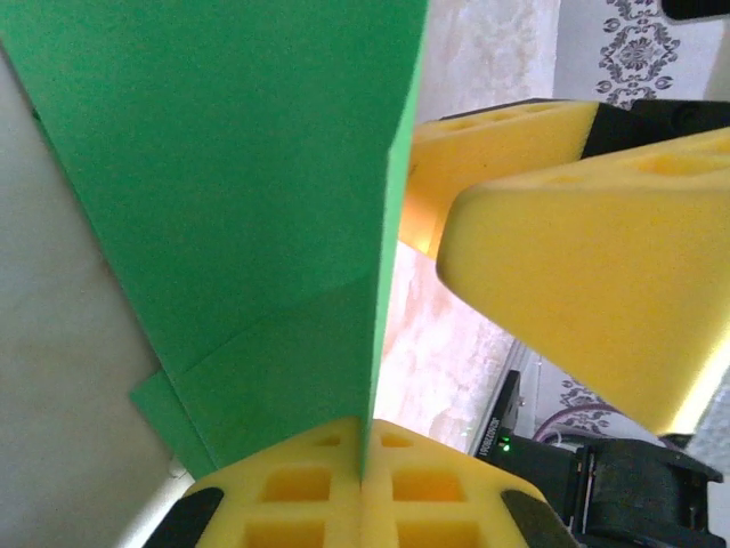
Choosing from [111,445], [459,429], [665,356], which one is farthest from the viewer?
[459,429]

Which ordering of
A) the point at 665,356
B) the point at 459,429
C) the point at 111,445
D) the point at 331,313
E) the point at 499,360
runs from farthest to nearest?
the point at 499,360, the point at 459,429, the point at 331,313, the point at 111,445, the point at 665,356

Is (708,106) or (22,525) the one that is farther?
(708,106)

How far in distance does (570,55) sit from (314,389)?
529 millimetres

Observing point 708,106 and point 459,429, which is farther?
point 459,429

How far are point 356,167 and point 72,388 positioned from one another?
65mm

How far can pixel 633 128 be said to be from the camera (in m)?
0.113

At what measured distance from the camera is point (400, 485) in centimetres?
7.2

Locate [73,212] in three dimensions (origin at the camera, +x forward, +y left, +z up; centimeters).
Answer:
(6.6, 4.2, 1.0)

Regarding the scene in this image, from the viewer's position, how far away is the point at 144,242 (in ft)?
0.246

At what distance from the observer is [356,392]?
98mm

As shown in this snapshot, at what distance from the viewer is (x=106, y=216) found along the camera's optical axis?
0.069 m

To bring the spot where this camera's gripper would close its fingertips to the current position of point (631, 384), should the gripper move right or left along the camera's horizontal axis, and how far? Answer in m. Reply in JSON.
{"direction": "right", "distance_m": 0.034}

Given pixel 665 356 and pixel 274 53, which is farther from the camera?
pixel 274 53

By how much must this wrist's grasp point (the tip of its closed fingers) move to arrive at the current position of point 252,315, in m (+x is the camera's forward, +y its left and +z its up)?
(0.000, 0.023, 0.026)

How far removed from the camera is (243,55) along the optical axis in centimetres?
8.1

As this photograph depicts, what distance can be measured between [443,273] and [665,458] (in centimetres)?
35.1

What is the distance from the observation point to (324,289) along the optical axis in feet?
0.320

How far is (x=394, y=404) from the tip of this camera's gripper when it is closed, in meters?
0.097

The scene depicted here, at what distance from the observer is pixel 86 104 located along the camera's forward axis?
64 mm

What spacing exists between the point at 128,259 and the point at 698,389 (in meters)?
0.082

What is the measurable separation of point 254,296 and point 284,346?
0.013 meters

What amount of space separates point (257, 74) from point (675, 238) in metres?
0.072

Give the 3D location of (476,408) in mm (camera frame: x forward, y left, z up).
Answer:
(329, -87, -96)

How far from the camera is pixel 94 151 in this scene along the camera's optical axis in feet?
0.216

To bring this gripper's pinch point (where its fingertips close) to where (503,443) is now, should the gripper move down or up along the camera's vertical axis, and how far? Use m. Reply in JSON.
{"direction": "down", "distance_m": 0.103}

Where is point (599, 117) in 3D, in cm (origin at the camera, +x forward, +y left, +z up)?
(11.1, -6.0, 4.0)
